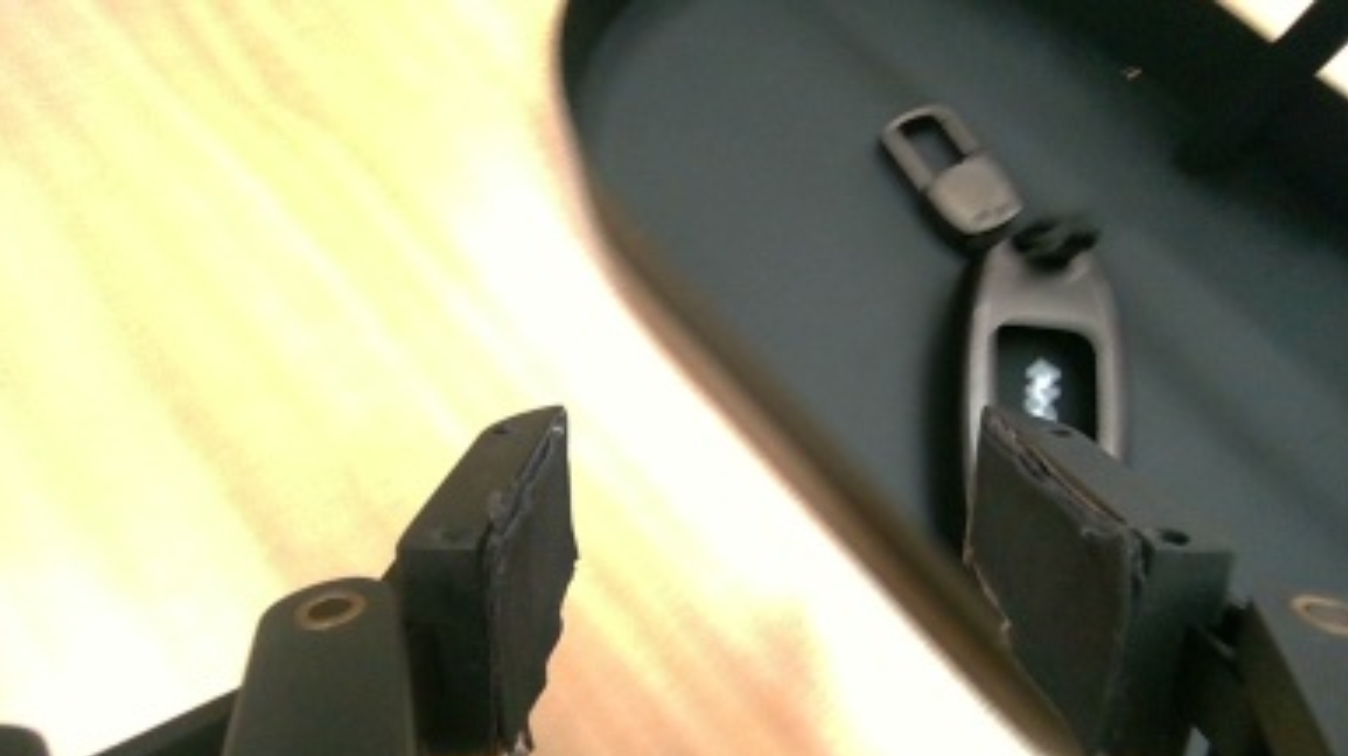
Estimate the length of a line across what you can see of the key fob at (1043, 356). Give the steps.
Real size ≈ 3.4 cm
Endpoints: (969, 362), (1119, 351)
Apparent size = sqrt((1119 - 969)^2 + (362 - 351)^2) = 150 px
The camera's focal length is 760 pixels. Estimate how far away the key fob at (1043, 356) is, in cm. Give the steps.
Depth = focal length * real size / apparent size = 760 * 3.4 / 150 = 17.2 cm
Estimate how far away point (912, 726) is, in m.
0.166
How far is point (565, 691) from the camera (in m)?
0.168
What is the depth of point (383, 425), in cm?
18.7
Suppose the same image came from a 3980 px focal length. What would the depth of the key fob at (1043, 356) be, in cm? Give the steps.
Depth = focal length * real size / apparent size = 3980 * 3.4 / 150 = 90.2 cm
